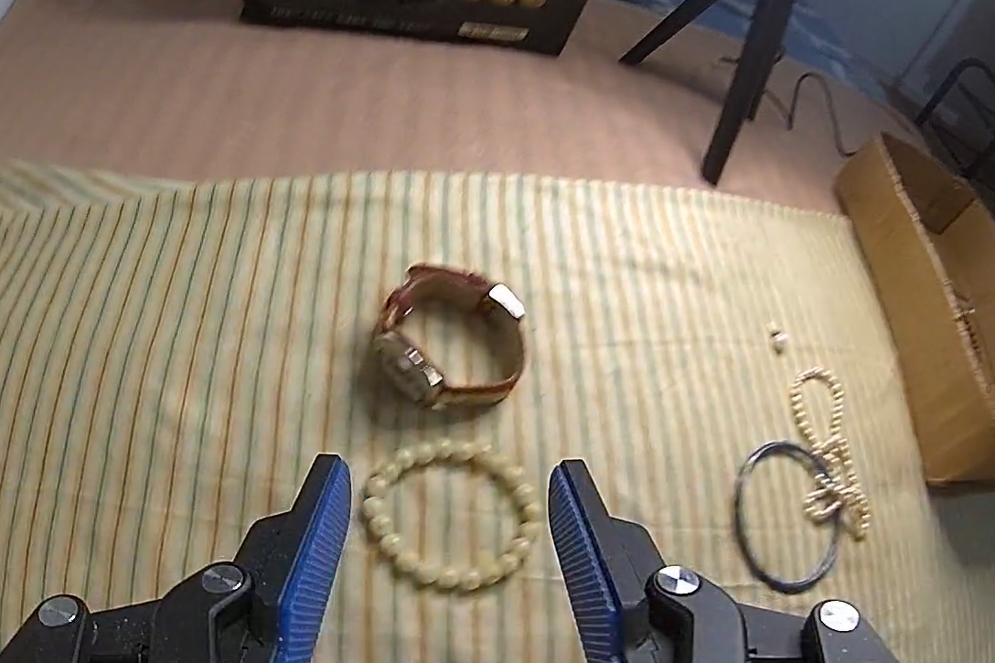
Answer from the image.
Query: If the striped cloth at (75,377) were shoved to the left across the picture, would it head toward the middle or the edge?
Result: The edge
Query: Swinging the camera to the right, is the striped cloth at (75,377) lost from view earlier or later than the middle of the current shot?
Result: Earlier
